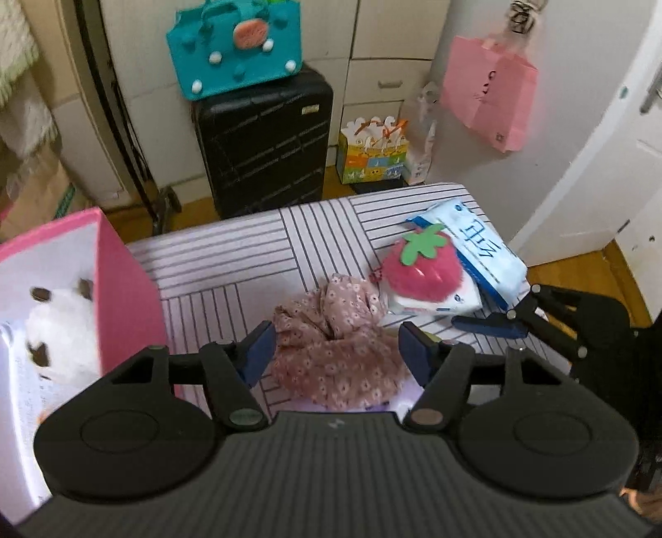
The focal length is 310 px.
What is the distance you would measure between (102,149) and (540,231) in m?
1.477

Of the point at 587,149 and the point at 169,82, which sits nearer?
the point at 587,149

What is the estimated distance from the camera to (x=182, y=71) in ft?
1.664

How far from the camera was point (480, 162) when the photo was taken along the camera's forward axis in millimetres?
863

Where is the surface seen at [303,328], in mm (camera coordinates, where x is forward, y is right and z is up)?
(192, -18, -45)

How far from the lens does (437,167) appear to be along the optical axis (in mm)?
1090

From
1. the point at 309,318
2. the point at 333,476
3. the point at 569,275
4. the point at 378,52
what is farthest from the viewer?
the point at 569,275

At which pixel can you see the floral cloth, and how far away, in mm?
(337,355), 173 mm

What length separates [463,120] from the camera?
2.590 ft

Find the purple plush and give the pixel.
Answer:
(381, 407)

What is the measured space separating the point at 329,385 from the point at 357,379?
0.017 meters

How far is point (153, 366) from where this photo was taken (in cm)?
7.5

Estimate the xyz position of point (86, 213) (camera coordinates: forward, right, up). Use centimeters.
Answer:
(13.5, -14.2, 2.5)

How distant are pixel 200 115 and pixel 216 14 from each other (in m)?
0.235

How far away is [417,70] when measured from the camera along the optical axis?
929 millimetres

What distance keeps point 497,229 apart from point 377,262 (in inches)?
30.99

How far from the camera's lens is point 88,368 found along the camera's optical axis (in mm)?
136

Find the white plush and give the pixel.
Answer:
(61, 331)

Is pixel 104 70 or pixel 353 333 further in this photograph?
pixel 104 70

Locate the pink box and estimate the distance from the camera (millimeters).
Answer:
[124, 297], 147 millimeters

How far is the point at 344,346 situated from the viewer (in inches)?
6.75
